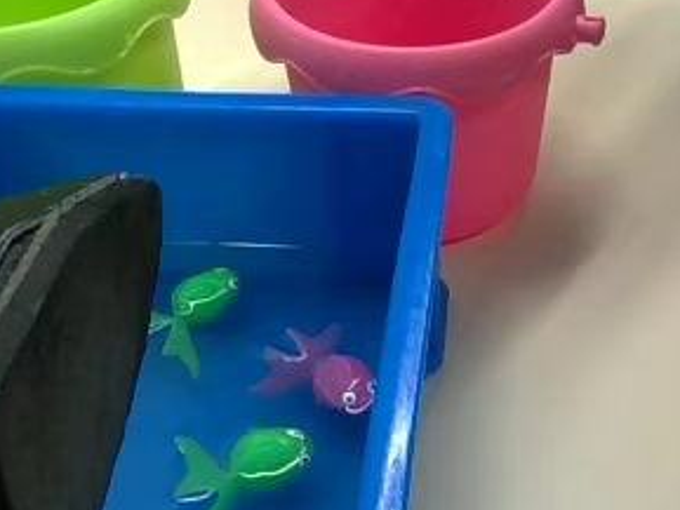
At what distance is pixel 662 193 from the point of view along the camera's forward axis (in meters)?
0.366

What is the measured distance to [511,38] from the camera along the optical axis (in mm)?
294

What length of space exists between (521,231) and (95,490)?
288 millimetres

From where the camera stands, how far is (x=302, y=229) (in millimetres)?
310

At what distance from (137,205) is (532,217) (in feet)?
0.935

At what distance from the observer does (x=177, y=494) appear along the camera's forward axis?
0.263m

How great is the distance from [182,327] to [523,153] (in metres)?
0.133

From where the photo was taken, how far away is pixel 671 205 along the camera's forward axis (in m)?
0.360

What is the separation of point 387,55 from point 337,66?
0.053 feet

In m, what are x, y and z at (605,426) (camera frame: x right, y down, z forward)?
(0.082, 0.053, 0.280)

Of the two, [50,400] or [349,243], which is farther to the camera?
[349,243]

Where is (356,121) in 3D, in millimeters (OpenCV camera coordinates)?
(5, -41, 284)

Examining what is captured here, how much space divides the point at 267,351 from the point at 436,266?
0.084 m

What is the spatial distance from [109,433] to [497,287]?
258mm

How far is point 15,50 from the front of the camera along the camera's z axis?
0.317 metres

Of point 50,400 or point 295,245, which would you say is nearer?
point 50,400

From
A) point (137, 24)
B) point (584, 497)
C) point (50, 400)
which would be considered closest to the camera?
point (50, 400)

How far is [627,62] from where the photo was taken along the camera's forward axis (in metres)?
0.440

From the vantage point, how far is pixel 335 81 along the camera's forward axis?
29.4 cm

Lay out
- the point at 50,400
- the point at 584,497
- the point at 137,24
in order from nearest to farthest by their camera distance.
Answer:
the point at 50,400 → the point at 584,497 → the point at 137,24

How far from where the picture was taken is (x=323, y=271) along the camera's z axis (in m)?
0.320

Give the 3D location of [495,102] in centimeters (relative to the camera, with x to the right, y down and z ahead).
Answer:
(5.1, -5.0, 30.2)
